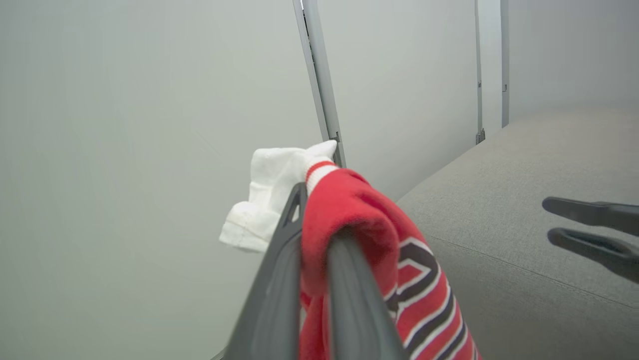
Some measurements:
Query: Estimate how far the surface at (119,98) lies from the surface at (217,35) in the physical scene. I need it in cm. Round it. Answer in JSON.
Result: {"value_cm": 24}
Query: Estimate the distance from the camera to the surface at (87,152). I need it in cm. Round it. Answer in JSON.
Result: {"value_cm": 42}
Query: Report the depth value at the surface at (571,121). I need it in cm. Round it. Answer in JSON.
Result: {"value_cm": 75}
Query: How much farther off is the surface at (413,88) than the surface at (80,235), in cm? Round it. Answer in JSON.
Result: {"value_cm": 56}
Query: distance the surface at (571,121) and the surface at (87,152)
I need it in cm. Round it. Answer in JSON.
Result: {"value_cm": 128}
